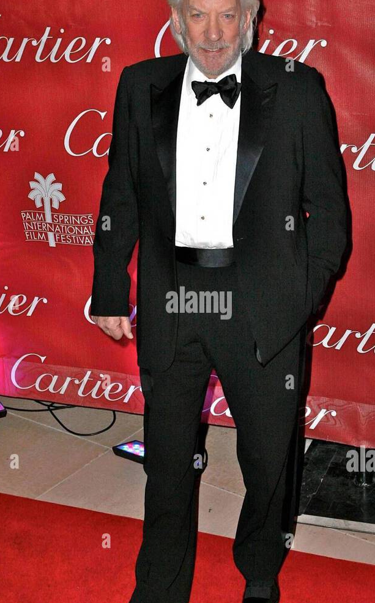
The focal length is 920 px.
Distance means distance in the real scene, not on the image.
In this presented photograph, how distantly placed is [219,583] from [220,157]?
1.30m

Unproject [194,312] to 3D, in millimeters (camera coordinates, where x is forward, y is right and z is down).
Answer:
(2231, 16, 27)

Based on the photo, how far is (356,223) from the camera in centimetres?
307

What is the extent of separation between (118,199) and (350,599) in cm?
133

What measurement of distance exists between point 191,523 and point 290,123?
109 centimetres

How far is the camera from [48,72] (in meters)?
3.35

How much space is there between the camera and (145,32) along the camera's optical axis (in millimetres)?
3159

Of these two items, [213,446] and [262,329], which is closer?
[262,329]

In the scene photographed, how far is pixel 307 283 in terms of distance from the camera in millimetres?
2257

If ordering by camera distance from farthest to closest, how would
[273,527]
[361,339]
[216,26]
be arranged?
1. [361,339]
2. [273,527]
3. [216,26]

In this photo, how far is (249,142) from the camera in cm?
216

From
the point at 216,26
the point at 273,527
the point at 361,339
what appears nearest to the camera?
the point at 216,26

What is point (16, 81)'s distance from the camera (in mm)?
3417

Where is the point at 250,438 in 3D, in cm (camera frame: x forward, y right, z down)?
(236, 16, 35)

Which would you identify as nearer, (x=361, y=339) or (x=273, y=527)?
(x=273, y=527)

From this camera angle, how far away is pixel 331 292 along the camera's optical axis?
316 cm

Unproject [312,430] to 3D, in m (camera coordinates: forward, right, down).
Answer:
(3.37, 0.46, 0.48)

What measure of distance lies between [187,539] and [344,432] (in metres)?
1.04

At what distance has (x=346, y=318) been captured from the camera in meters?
3.18

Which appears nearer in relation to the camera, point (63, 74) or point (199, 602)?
point (199, 602)

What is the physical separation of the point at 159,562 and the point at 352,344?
1.13 meters

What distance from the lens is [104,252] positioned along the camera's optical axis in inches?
92.4

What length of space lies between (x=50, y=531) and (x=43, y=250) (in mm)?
1114
